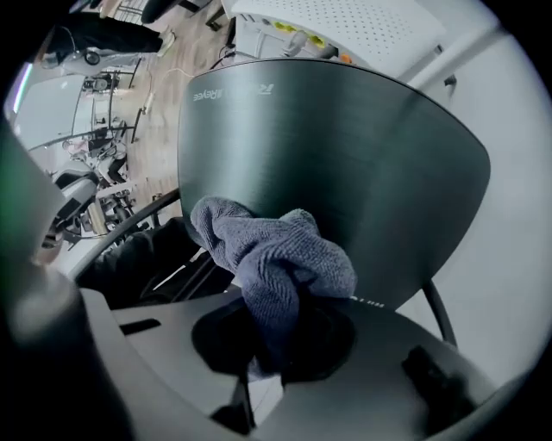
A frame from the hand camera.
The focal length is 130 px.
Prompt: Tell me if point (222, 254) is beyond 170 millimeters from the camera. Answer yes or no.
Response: No.

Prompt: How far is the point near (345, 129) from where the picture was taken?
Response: Looks like 57 millimeters.

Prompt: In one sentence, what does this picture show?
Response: A fisheye view shows a crumpled grey-blue cloth at the gripper, in front of a large, dark, smooth curved surface in a cluttered room.

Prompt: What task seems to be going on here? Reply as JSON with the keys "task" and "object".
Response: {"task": "handling a cloth, possibly to wipe or move it", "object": "grey-blue cloth"}

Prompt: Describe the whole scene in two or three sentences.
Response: A bunched grey-blue cloth sits near the middle of a round, wide-angle view, with a broad dark greenish-grey panel behind it. A white perforated surface is at the top, and a plain pale area fills the right side. On the left is a wood-look floor with a clutter of equipment.

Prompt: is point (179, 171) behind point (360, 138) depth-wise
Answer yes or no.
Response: Yes.

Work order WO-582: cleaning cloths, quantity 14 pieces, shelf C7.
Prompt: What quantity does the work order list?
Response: 14 pieces

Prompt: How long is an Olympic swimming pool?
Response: 50 metres

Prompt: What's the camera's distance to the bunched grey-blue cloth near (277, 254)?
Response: It's roughly 72 millimeters from the lens.

